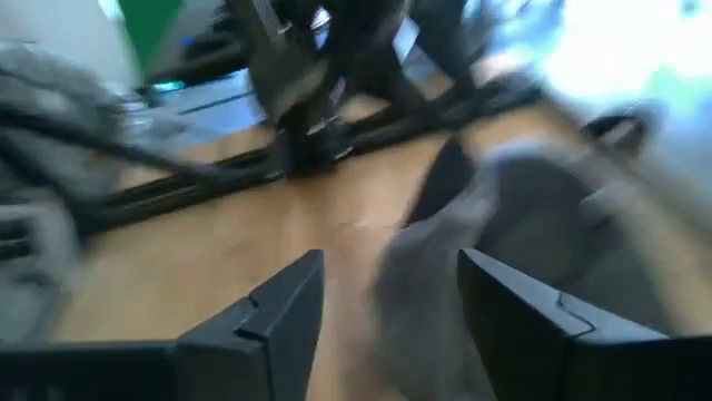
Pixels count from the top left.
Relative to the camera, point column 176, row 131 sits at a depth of 65.9 centimeters.
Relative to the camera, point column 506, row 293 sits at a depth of 7.7 centimeters.
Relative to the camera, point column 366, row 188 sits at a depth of 51.5 centimeters.
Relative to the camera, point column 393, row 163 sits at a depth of 54.1 centimeters.
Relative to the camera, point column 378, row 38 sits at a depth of 21.7 centimeters.
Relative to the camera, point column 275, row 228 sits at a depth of 50.0 centimeters.
